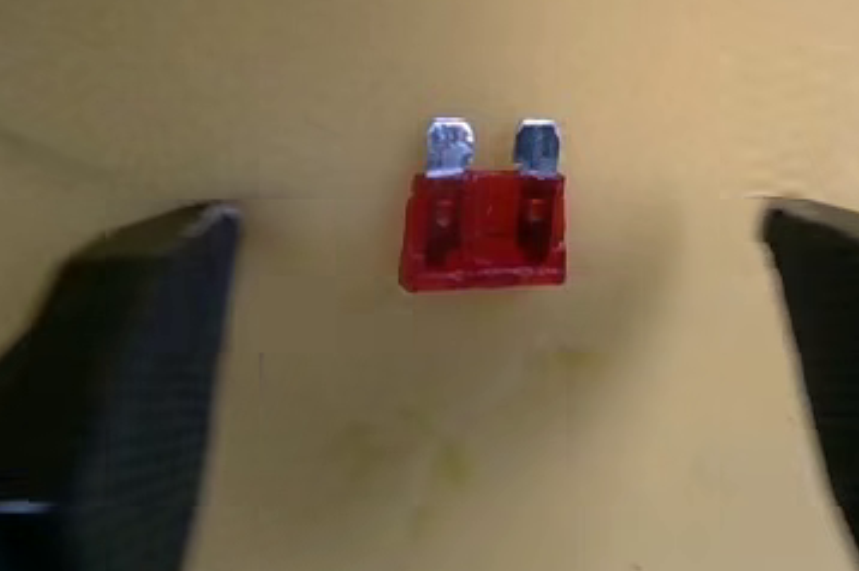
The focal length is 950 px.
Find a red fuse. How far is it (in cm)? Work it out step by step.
Pixel: (483, 229)
Edges: (406, 205), (565, 205)
Apparent size = 565 - 406 = 159 px
Actual size: about 1.8 cm
Distance from the camera = focal length * actual size / apparent size = 950 * 1.8 / 159 = 10.8 cm
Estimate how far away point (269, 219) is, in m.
0.099
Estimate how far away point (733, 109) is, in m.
0.114
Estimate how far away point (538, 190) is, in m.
0.107
